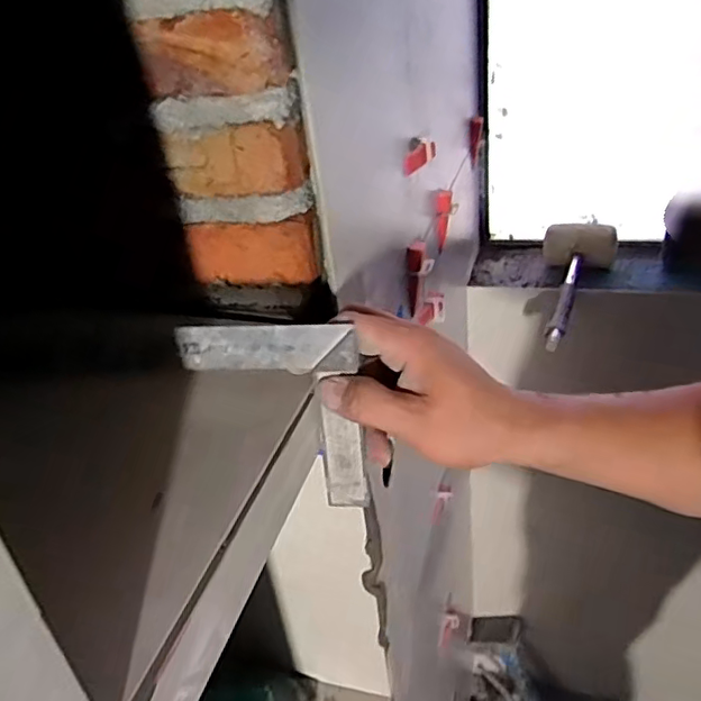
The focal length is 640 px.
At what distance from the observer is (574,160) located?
3.313ft

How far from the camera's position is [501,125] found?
1013 mm

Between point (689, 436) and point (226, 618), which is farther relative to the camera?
point (689, 436)

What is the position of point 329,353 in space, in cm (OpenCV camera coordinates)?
(-1.2, 0.2, 37.0)

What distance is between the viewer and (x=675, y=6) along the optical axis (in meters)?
0.866

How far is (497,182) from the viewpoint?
3.500 ft

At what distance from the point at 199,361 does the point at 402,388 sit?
124mm

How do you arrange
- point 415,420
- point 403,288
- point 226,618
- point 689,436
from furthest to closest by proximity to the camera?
point 403,288, point 689,436, point 415,420, point 226,618

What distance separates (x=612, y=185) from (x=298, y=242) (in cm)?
75.2

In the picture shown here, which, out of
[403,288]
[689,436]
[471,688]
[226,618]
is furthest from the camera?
[471,688]

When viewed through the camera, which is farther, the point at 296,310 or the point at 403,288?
the point at 403,288

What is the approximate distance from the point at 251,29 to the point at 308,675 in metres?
0.604

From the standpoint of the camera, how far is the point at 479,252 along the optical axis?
43.58 inches

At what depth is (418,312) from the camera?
0.687m

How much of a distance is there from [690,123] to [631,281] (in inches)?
9.43

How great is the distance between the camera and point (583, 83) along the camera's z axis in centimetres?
94.8

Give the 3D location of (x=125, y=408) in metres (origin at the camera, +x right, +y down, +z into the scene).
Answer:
(-0.126, 0.032, 0.359)

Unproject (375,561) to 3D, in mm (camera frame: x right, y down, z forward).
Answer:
(21, 178, 544)

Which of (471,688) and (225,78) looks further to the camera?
(471,688)

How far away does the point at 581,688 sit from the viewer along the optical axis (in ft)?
4.432

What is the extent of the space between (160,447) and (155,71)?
22.5 cm

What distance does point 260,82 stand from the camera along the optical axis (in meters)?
0.378

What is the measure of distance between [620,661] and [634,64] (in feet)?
3.827
